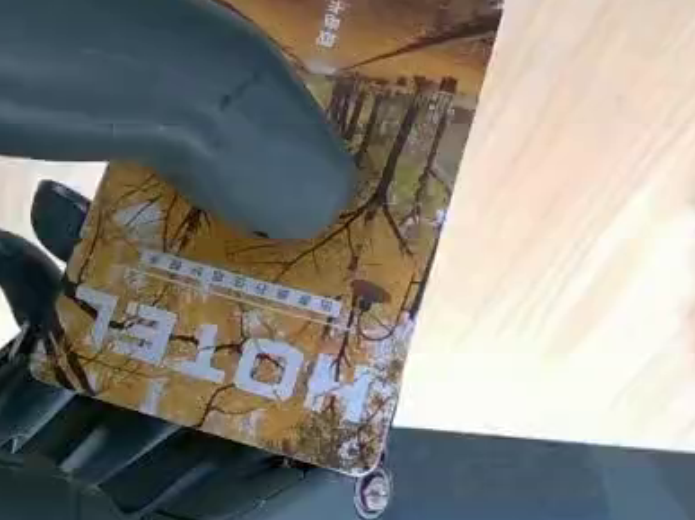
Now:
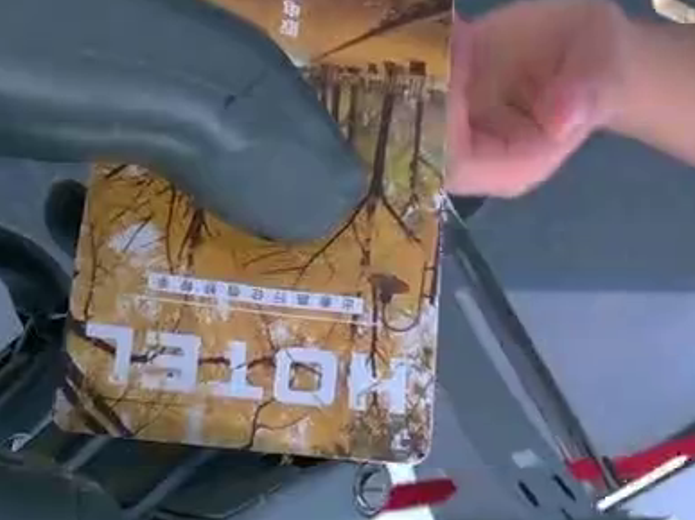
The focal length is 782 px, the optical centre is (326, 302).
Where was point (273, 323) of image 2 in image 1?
moved
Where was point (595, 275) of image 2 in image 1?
out of view
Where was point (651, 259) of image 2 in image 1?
out of view
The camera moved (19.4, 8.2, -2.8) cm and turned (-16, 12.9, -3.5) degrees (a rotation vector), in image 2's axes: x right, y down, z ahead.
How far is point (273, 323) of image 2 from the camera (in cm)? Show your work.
Same point in image 1: it moved, so can't triangulate
Estimated depth ≈ 11.6 cm
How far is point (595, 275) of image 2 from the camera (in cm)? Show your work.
Same point in image 1: out of view, so can't triangulate
Estimated depth ≈ 306.1 cm
